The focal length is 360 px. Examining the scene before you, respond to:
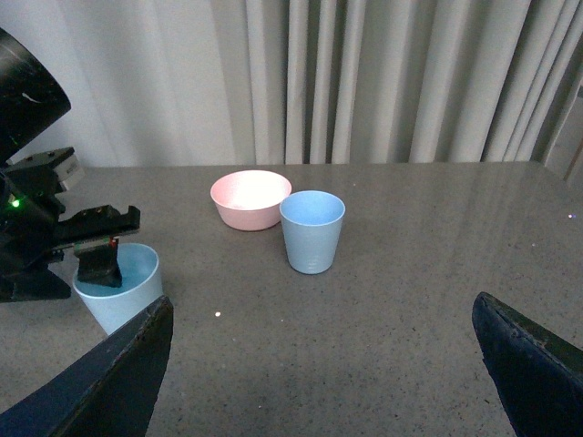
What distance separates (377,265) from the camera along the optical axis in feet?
1.520

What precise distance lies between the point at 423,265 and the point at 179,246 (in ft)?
1.064

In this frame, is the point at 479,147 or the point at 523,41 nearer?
the point at 523,41

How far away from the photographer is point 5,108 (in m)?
0.220

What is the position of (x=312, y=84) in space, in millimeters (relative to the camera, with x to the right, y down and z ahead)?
(37, -243, 634)

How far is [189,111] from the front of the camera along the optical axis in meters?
0.659

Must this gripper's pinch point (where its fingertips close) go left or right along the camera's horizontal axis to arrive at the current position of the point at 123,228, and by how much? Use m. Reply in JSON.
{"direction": "left", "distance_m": 0.148}

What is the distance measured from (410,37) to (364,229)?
333 mm

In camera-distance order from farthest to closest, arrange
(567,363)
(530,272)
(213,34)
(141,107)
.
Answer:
(141,107) → (213,34) → (530,272) → (567,363)

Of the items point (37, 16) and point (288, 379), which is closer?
point (288, 379)

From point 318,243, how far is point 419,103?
41.6 centimetres

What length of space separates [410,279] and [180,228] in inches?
12.90

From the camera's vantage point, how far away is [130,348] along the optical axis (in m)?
0.076

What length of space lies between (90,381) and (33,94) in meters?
0.231

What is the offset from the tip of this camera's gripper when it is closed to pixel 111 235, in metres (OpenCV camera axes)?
(-0.157, -0.012, 0.199)

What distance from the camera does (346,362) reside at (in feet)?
1.124

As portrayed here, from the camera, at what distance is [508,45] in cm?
57.8

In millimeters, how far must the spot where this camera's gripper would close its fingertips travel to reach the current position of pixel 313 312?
305

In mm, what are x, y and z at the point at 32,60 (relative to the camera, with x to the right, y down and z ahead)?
(-160, -100, 222)

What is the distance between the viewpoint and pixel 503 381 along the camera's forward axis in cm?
8.7

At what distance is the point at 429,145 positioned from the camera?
70.2 cm

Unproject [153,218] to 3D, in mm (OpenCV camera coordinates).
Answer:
(-213, -6, 558)

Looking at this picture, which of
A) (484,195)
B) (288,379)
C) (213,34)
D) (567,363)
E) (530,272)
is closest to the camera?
(567,363)

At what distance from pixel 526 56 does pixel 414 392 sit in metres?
0.575

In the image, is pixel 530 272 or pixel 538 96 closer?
pixel 530 272

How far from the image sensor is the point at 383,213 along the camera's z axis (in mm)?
568

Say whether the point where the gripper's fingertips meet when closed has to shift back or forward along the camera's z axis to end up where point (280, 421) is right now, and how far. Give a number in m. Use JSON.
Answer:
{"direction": "forward", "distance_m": 0.196}
